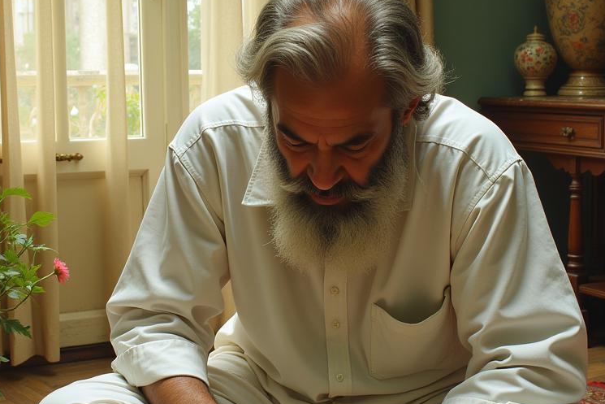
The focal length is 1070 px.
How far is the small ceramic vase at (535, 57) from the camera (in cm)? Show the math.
Endpoints: (528, 33), (545, 96)
Physical size ≈ 24.3 cm
Apparent size = √((545 - 528)² + (96 - 33)²) = 65 px
Depth = focal length × physical size / apparent size = 1070 × 24.3 / 65 = 400.0 cm
